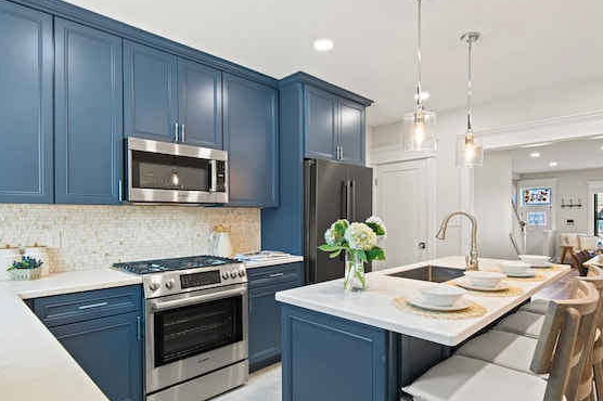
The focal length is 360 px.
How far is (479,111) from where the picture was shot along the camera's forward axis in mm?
3975

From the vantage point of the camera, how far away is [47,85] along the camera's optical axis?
223cm

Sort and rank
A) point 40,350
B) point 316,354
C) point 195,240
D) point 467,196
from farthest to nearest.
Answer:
1. point 467,196
2. point 195,240
3. point 316,354
4. point 40,350

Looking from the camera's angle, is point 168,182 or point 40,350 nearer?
point 40,350

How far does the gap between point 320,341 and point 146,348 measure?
128 cm

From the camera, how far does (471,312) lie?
138 centimetres

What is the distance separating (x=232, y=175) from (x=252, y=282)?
93 centimetres

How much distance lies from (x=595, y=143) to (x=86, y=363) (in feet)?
24.9

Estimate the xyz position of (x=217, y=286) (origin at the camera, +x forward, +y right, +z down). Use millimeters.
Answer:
(2549, -588, 607)

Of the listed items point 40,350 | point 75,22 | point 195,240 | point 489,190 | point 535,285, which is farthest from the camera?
point 489,190

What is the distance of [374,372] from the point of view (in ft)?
4.45

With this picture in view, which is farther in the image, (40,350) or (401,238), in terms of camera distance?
(401,238)

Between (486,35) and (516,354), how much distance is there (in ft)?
6.86

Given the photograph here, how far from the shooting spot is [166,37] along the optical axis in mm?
2671

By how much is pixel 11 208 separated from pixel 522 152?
7570mm

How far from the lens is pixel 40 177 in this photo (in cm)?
220

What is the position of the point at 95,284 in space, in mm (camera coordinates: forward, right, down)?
(2098, -1177, 484)

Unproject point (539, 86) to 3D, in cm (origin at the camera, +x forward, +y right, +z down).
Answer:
(347, 229, -110)

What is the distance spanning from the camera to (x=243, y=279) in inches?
107

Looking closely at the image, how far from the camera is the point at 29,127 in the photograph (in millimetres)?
2177

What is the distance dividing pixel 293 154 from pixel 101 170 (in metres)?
1.57

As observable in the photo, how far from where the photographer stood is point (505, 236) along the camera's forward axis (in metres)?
6.21

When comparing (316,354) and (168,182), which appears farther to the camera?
(168,182)
